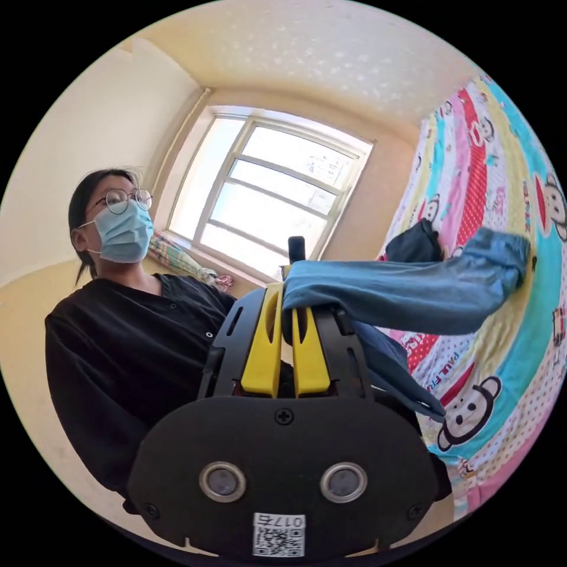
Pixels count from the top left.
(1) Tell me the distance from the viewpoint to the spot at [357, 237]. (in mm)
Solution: 1348 millimetres
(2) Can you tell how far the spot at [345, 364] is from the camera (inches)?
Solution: 2.6 inches
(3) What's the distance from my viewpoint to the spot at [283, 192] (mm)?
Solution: 1576 millimetres
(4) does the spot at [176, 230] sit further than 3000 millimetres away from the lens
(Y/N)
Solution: N
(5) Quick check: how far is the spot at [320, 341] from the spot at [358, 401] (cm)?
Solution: 3.4 centimetres
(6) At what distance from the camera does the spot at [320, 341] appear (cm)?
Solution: 7.7 centimetres
